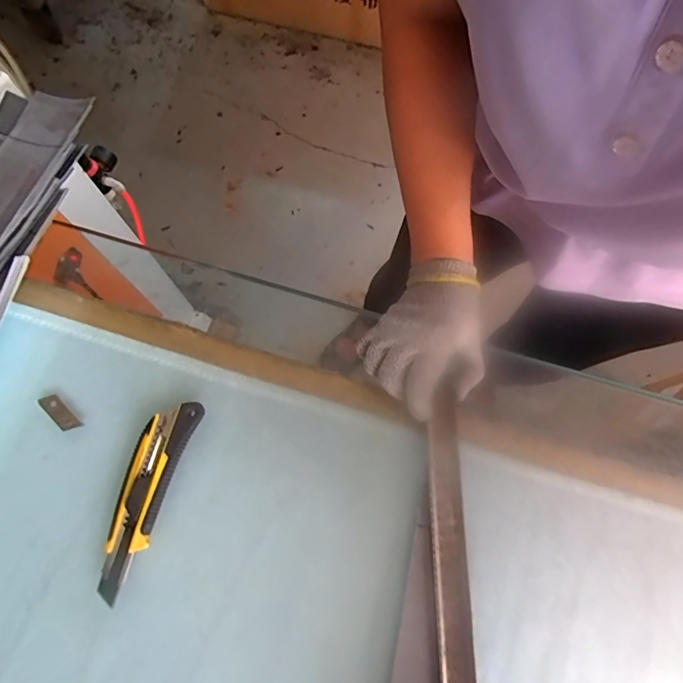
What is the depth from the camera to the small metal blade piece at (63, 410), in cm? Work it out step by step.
Edge pixels: (44, 396), (74, 429)
Real size parallel to the image plane ≈ 4.1 cm
Size in pixels = √((74 - 44)² + (429 - 396)²) = 45 px
Focal length ≈ 440 px
Depth = focal length · real size / size in pixels = 440 · 4.1 / 45 = 40.1 cm
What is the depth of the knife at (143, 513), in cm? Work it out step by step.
Edge pixels: (190, 401), (106, 603)
Real size parallel to the image plane ≈ 18.8 cm
Size in pixels = √((190 - 106)² + (603 - 401)²) = 219 px
Depth = focal length · real size / size in pixels = 440 · 18.8 / 219 = 37.8 cm
